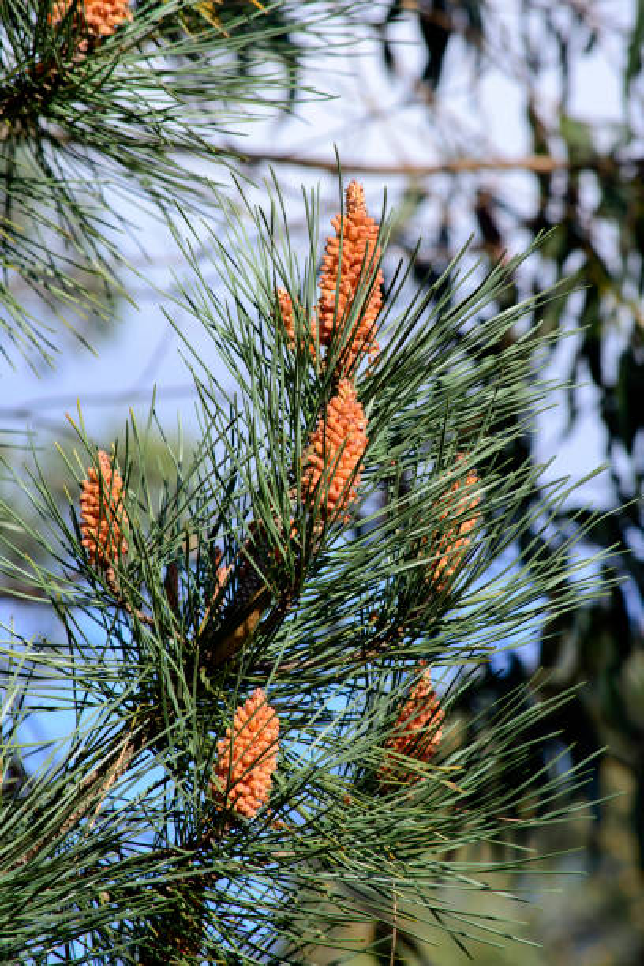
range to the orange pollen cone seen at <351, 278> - 0.625 m
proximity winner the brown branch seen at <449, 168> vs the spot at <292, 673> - the spot at <292, 673>
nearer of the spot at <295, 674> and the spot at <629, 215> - the spot at <295, 674>
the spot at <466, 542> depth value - 0.629 m
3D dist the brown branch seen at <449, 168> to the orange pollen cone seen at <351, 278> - 1.092 m
